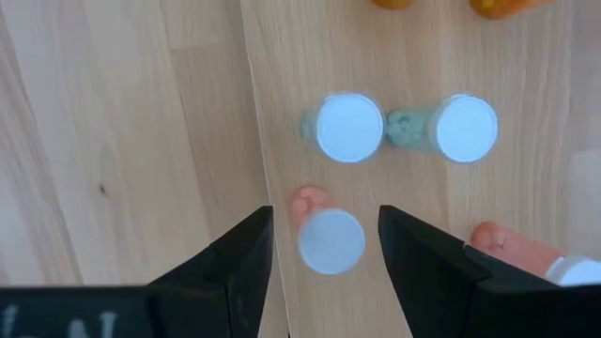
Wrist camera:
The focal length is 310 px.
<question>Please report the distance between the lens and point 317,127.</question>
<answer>111 mm</answer>
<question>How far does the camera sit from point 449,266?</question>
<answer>64 mm</answer>
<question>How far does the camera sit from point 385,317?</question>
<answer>196 mm</answer>
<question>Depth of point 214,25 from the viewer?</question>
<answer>202 mm</answer>
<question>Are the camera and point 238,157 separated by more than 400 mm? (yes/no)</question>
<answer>no</answer>
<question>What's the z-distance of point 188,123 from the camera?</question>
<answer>209 mm</answer>
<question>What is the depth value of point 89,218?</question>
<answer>211 mm</answer>
